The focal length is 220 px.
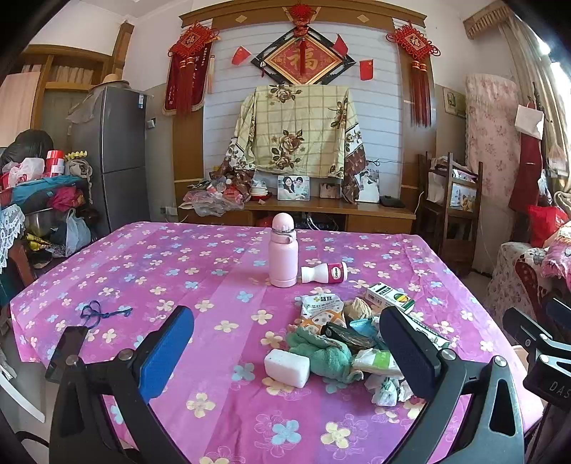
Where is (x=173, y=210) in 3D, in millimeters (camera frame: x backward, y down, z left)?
(-2012, -359, 1132)

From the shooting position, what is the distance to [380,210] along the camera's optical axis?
1509 millimetres

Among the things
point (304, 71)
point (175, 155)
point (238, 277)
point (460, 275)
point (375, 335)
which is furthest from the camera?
point (175, 155)

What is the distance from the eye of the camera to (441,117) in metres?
1.37

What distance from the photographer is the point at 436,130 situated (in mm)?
1425

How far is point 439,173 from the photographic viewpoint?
4.171 ft

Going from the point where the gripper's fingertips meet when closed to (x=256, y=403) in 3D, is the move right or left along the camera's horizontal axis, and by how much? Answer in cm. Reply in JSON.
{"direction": "left", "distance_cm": 3.7}

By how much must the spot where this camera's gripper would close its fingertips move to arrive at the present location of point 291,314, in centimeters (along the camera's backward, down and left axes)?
(-28.9, 10.3, -1.3)

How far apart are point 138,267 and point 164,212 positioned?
5.618 ft

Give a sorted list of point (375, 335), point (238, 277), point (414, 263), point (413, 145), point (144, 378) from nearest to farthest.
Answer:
point (144, 378)
point (375, 335)
point (238, 277)
point (414, 263)
point (413, 145)

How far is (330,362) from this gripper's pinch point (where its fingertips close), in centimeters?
18.9

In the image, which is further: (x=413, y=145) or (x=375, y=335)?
(x=413, y=145)

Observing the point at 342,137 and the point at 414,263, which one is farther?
the point at 342,137

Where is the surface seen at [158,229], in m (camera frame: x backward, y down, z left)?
(-0.899, -0.074, 0.589)

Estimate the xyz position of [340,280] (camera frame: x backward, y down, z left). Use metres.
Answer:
(-0.507, 0.083, -0.133)

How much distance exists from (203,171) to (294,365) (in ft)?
6.30

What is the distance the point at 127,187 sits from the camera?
1426 millimetres

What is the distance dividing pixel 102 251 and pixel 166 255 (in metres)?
0.35

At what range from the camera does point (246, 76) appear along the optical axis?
146.5 cm

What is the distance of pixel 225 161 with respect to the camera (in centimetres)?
155.9

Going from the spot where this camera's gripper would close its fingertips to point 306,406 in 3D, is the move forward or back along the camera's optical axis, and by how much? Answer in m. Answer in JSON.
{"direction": "forward", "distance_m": 0.101}

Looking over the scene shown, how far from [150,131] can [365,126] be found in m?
2.08

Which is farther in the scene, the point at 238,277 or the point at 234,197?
the point at 234,197

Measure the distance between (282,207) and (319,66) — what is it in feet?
4.24

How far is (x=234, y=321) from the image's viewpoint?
1.300ft

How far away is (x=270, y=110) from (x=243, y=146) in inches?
14.22

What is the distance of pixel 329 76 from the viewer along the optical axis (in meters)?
1.41
